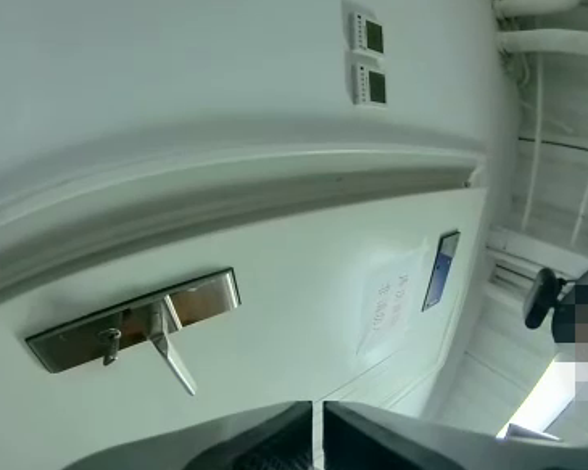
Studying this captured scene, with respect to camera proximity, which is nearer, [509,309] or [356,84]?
[356,84]

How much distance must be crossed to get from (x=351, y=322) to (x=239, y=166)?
18.24 inches

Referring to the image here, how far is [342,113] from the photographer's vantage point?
486 millimetres

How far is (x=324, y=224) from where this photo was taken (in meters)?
0.467

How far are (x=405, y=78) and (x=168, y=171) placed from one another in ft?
1.926

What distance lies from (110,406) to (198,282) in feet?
1.097

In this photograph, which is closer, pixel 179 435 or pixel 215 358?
pixel 179 435

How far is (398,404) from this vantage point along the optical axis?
951 mm

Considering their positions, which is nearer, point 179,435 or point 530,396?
point 179,435

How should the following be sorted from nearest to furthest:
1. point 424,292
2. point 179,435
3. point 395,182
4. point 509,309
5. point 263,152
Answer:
point 179,435 < point 263,152 < point 395,182 < point 424,292 < point 509,309

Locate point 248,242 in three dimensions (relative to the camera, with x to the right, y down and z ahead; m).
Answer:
(-0.075, 0.011, 0.404)

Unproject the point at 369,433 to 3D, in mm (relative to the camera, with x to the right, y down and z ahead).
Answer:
(24, 66, 61)

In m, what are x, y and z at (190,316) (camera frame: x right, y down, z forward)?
(-0.179, 0.134, 0.388)

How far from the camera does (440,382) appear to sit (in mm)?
1181

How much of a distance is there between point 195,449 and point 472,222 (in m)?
1.019

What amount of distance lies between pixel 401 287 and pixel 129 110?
0.740 m

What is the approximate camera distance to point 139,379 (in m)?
0.376

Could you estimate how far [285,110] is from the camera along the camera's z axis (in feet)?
1.421

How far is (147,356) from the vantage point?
0.376m

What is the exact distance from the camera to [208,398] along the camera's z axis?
1.467 ft

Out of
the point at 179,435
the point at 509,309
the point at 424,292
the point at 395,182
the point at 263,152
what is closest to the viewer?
the point at 179,435

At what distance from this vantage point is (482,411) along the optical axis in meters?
1.124

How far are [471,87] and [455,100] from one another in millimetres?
147
